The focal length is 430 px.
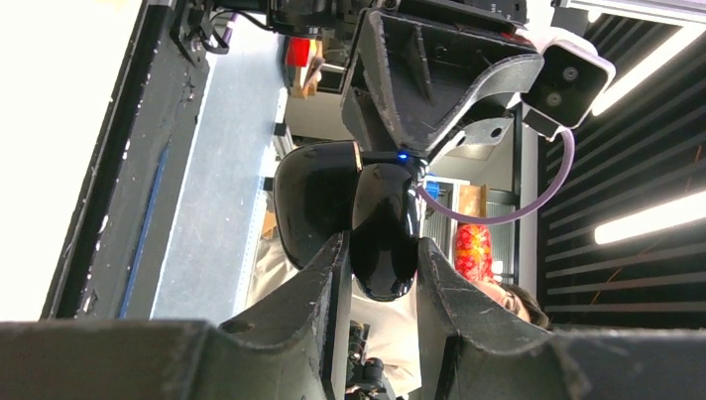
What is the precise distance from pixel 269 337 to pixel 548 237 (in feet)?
14.94

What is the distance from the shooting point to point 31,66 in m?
0.26

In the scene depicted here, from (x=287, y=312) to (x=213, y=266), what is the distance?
0.59 m

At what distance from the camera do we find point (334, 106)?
437.6 centimetres

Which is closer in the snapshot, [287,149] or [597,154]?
[287,149]

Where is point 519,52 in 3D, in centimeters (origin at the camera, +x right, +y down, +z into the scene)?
(9.0, -8.0, 22.3)

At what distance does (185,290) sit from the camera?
1.777 ft

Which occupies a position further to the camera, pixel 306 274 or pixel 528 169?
pixel 528 169

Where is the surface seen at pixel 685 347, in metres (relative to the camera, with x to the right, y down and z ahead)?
(0.026, 0.012, 0.032)

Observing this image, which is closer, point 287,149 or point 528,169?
point 287,149

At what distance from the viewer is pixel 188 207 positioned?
0.52 meters

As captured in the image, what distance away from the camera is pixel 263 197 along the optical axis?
915 mm

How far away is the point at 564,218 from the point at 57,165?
421.1 centimetres

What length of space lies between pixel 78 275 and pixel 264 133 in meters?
0.54

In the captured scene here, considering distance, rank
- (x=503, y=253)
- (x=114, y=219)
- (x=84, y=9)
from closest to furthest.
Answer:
(x=84, y=9)
(x=114, y=219)
(x=503, y=253)

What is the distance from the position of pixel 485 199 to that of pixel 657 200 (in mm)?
1566

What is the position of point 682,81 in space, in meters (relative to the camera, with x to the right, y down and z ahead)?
(2.158, -0.773, 2.625)

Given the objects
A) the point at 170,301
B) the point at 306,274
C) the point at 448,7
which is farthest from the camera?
the point at 170,301

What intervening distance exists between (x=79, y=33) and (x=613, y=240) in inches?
138.84

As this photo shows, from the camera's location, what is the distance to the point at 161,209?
0.44 metres

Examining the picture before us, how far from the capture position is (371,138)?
7.49 inches

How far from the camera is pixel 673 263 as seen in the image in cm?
258.6

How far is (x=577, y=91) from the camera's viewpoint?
0.823 ft
